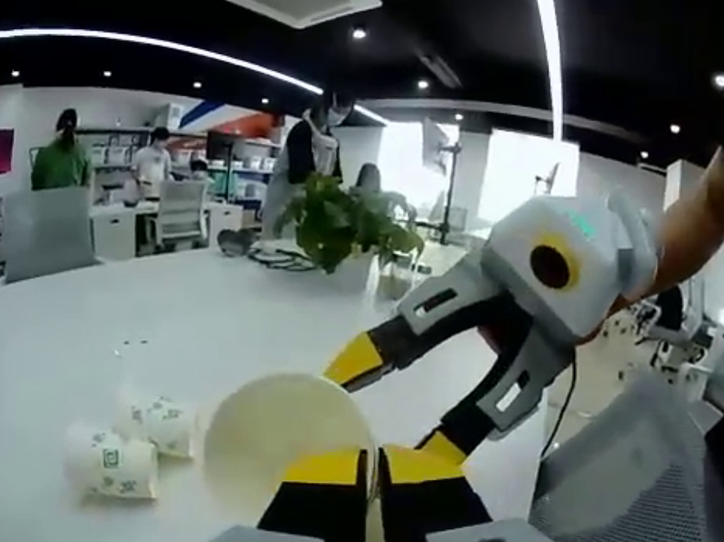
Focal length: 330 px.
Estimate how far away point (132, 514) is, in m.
0.184
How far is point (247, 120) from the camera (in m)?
5.429
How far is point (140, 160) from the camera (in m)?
3.075
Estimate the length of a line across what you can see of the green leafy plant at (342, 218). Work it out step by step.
Actual size ≈ 30.2 cm
Opposite edges: (296, 230), (405, 204)
Size in pixels = √((405 − 296)² + (230 − 204)²) = 112 px
